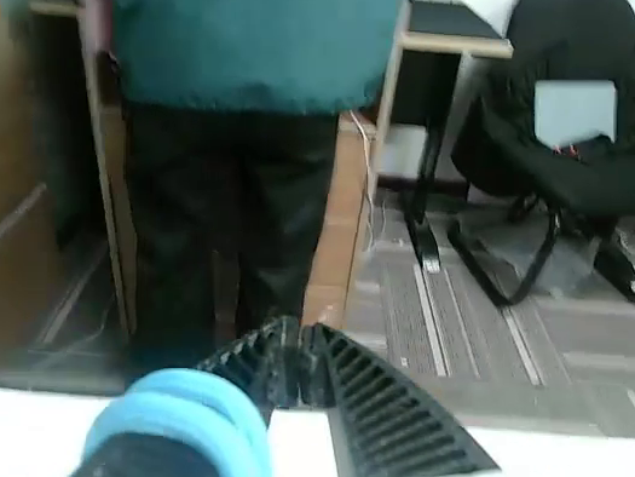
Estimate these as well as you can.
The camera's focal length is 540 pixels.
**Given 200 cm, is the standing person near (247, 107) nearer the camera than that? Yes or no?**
yes

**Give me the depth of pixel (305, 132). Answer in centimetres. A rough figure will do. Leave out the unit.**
77

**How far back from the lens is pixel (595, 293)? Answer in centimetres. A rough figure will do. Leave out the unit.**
171

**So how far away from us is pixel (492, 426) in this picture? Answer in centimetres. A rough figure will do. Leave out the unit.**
121

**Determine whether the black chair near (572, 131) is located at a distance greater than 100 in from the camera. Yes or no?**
no

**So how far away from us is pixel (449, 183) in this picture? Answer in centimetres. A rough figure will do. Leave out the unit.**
212

